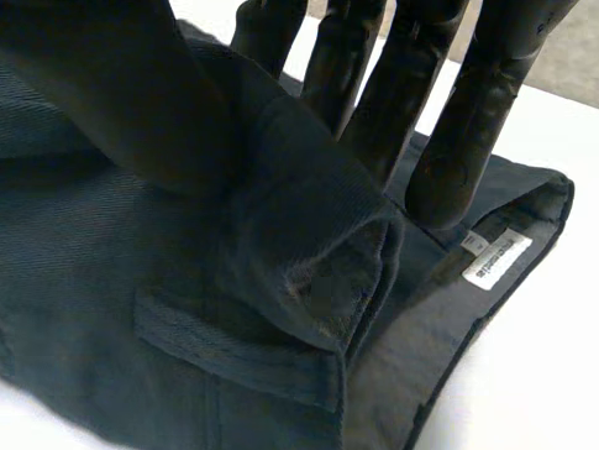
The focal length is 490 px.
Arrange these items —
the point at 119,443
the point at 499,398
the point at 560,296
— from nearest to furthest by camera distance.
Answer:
the point at 119,443, the point at 499,398, the point at 560,296

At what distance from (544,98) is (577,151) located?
0.177 metres

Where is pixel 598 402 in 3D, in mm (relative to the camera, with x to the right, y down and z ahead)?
(131, 78, 216)

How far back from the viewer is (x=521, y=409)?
0.207m

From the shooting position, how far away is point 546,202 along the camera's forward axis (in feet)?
1.061

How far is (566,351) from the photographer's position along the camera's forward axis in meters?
0.239

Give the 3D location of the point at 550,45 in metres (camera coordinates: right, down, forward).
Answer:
(0.324, -0.233, 0.627)

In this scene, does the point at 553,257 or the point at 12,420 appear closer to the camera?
the point at 12,420

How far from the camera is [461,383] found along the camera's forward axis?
0.214 meters

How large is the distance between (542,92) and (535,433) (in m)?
0.563

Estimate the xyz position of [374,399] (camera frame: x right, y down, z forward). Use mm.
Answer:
(30, 71, 199)

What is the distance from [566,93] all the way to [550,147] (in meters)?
0.224

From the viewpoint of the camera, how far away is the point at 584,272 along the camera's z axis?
296mm

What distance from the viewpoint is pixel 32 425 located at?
170 millimetres

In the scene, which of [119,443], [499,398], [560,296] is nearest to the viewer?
[119,443]

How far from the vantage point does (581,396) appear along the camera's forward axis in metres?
0.217

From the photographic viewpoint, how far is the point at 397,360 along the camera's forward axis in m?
0.215

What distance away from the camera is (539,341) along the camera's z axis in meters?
0.242

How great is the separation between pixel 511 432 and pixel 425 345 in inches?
1.88

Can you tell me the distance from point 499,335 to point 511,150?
260 mm

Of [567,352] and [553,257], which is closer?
[567,352]

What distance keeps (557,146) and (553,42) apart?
23.0cm
